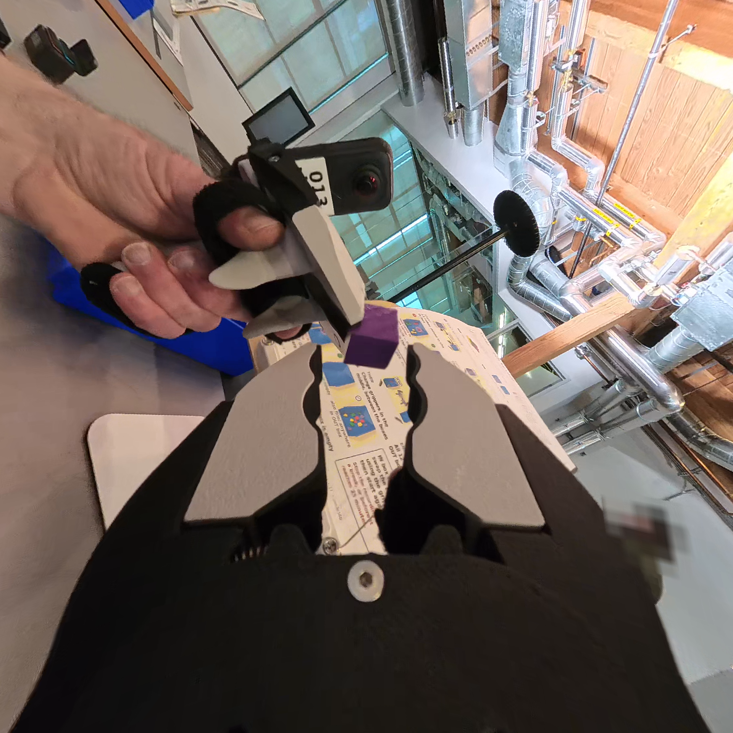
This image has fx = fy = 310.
Operator: How far does point <485, 8> lie from the point of view of this shot?
Robot: 262.5 cm
Operator: Distance of point <685, 354> from the lens?
Robot: 222.5 cm
Operator: Which lies at the greater depth: point <396, 585> or point <108, 152>?
Robot: Point <108, 152>
Operator: Please tell me the depth of point <420, 359> as seen from the camera.
Robot: 11.4 cm
Operator: Tell me by how much point <608, 246> is farther from the camera than point <249, 492>.
Robot: 309.1 cm
Operator: Using depth, how far is point <608, 246> from point <249, 492>?
Robot: 417.4 cm
Operator: So how far is point <396, 585> from point <420, 359>?
Robot: 7.7 cm
